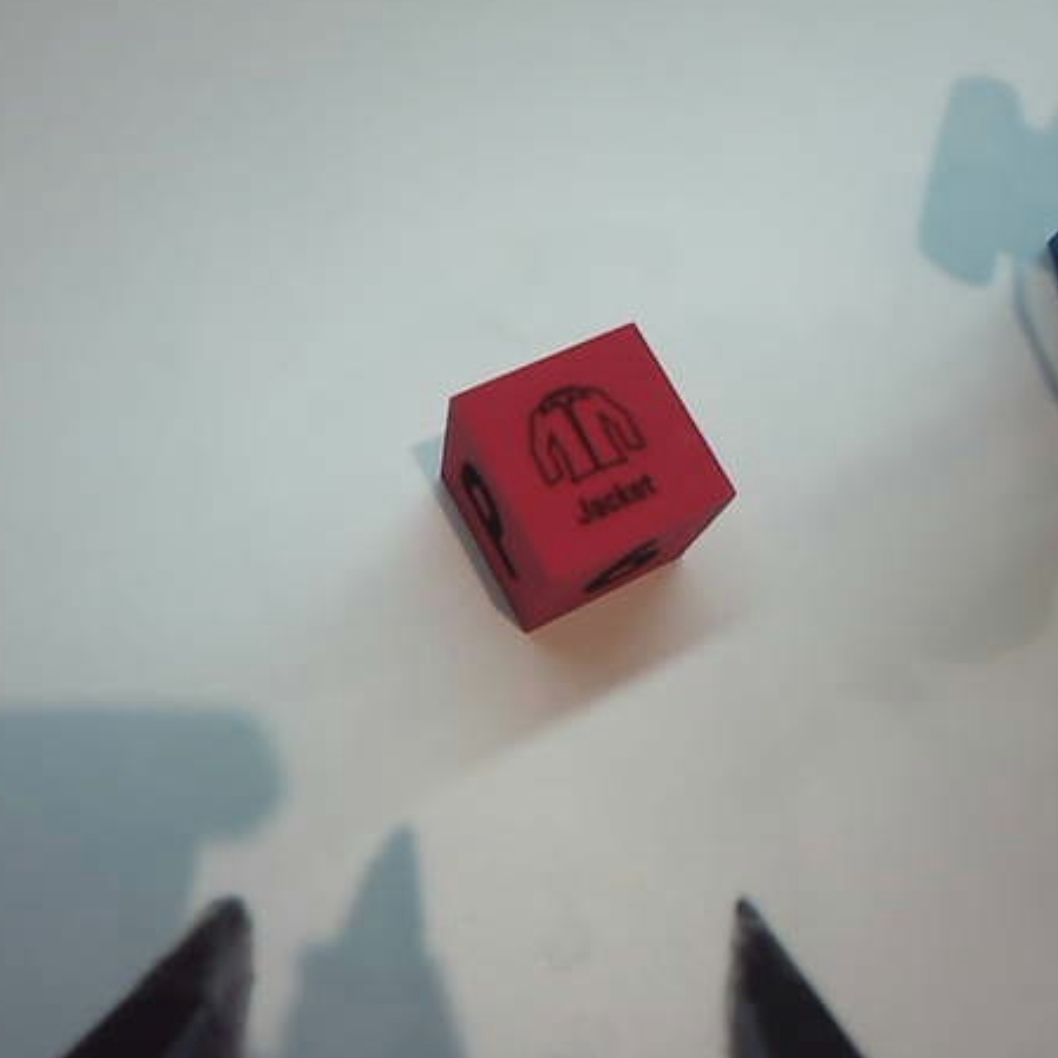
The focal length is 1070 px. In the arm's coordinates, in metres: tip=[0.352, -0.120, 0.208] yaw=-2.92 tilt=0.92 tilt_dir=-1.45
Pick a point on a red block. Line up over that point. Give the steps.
Red block: pixel (584, 478)
Spot straight below the gripper: (452, 966)
Offset right in the image: about 0.023 m
Offset up in the image: about 0.105 m
Image right, in the arm's axes = (cos(yaw), sin(yaw)) = (cos(-2.92), sin(-2.92)) = (-0.976, -0.220)
Image up, in the arm's axes = (-sin(yaw), cos(yaw)) = (0.220, -0.976)
Move = offset right * image right + offset up * image up = 0.023 * (-0.976, -0.220) + 0.105 * (0.220, -0.976) = (0.001, -0.108) m
New position = tip + move = (0.352, -0.120) + (0.001, -0.108) = (0.353, -0.228) m
Distance to move = sqrt(0.001^2 + (-0.108)^2) = 0.108 m
Already lined up (within 0.02 m)? 0.108 >= 0.02, so no
